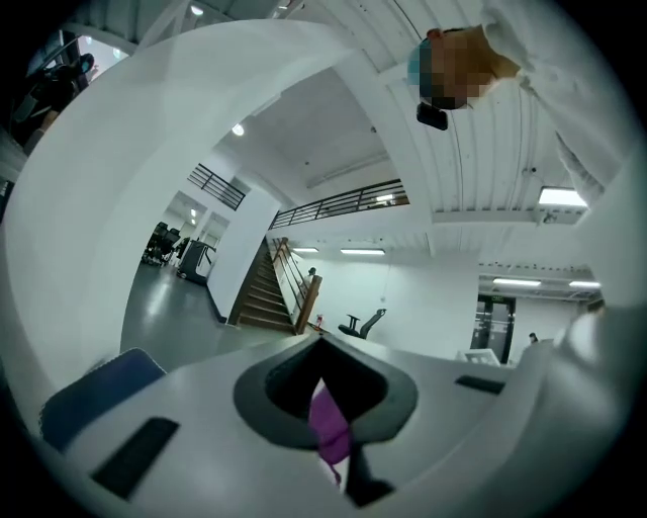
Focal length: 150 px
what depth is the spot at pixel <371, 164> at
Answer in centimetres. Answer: about 420.8 centimetres
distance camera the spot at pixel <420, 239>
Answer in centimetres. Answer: about 294.1 centimetres
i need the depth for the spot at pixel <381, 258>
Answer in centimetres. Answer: about 358.9 centimetres
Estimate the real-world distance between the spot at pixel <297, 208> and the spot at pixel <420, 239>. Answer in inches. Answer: about 145.0 inches
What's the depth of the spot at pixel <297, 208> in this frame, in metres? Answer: about 4.860 metres
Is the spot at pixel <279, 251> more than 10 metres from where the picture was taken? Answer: nope
